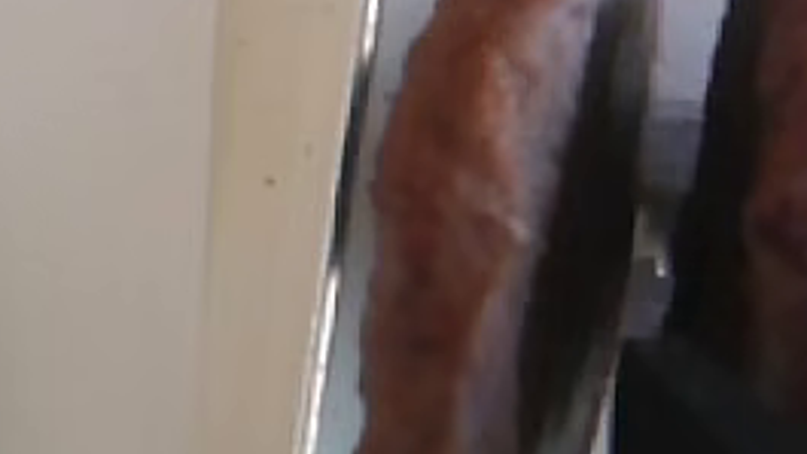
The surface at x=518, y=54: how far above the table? It's 83 millimetres up.
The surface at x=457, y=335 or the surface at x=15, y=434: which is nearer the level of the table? The surface at x=15, y=434 is lower.
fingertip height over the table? The tips are 106 millimetres up.
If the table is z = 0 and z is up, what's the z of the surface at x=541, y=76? It's 82 millimetres up.
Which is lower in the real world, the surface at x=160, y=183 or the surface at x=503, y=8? The surface at x=160, y=183 is lower.
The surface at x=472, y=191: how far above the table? Its height is 90 millimetres.
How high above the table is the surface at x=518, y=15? Its height is 82 millimetres.
